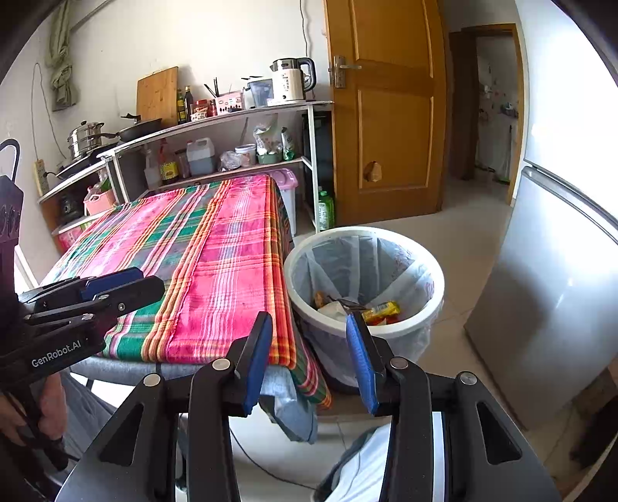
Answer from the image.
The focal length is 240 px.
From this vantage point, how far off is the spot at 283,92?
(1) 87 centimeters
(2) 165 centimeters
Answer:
1
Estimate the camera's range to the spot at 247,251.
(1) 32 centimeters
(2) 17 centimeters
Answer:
1
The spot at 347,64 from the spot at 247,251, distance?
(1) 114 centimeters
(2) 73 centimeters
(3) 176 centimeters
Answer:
1
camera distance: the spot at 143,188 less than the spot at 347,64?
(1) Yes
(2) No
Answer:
2
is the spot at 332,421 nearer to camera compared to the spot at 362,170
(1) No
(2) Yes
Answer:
2
